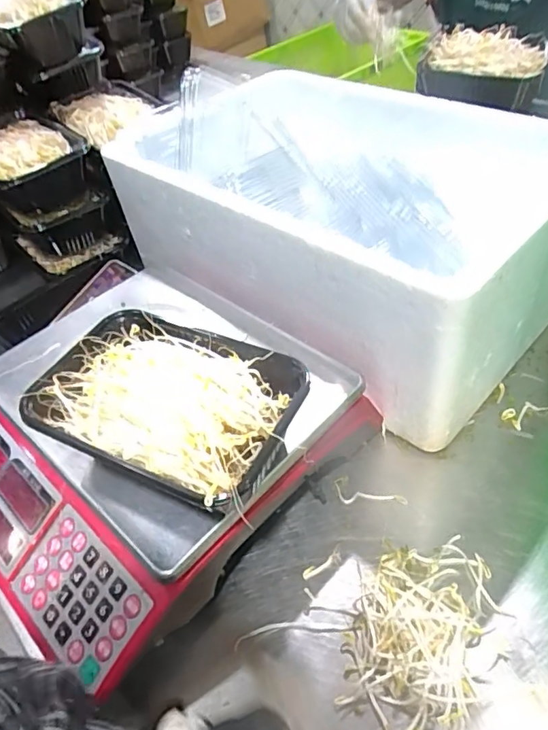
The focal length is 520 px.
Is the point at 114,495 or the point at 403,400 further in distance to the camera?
the point at 403,400

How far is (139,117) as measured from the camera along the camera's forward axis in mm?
682

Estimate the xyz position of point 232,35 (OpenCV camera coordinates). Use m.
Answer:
(-0.190, -1.545, 2.428)

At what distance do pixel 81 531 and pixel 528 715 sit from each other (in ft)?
1.138

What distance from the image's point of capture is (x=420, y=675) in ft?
1.182

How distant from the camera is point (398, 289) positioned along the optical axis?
0.380 metres

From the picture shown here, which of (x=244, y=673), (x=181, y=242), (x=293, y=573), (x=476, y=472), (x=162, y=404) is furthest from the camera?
(x=181, y=242)

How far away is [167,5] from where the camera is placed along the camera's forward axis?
1.398 metres

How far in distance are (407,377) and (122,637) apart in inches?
11.39

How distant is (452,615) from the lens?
1.246 feet

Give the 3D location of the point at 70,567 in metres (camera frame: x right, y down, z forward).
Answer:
(-0.155, 0.155, 0.405)

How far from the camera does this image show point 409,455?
0.505 meters

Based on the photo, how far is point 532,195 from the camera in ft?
1.828

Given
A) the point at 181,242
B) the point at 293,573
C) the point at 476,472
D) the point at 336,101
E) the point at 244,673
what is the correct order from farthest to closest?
the point at 336,101
the point at 181,242
the point at 476,472
the point at 293,573
the point at 244,673

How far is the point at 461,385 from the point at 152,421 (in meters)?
0.259

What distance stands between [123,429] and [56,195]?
47.8 centimetres

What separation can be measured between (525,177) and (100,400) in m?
0.497

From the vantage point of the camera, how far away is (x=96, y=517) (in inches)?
15.70

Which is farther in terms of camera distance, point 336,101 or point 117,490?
point 336,101

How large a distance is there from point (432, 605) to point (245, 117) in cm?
60.5

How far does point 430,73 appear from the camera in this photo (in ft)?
2.486

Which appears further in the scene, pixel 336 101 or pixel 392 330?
pixel 336 101

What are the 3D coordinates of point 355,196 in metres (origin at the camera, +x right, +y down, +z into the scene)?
(0.093, -0.189, 0.576)
